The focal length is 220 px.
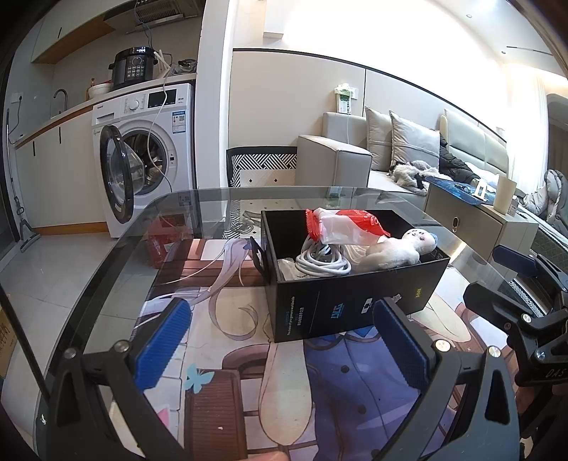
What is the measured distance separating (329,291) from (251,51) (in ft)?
5.597

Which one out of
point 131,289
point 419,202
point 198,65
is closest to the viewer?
point 131,289

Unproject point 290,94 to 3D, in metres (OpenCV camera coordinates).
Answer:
(0.055, -1.032, 1.352)

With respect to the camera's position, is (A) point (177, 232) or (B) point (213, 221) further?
(B) point (213, 221)

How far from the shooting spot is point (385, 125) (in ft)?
4.130

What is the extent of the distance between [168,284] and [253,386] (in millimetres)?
157

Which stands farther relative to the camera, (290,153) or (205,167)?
(290,153)

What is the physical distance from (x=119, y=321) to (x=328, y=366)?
213 mm

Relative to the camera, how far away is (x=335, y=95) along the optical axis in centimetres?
137.7

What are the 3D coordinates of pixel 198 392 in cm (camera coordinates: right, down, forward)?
(-6.5, 12.1, 12.7)

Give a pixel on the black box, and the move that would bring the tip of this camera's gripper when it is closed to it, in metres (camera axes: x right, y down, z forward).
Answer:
(355,301), offset (0.060, 0.019, 0.036)

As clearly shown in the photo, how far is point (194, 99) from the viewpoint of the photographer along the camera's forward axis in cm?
85.3

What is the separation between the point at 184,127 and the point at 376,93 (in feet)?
4.906

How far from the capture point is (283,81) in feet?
4.255

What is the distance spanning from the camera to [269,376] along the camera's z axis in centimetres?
14.7

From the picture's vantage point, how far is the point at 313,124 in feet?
4.879

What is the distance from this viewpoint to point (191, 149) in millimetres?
984

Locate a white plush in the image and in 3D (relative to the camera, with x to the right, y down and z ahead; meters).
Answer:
(397, 250), at (0.092, 0.012, 0.158)

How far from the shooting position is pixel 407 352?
70 mm
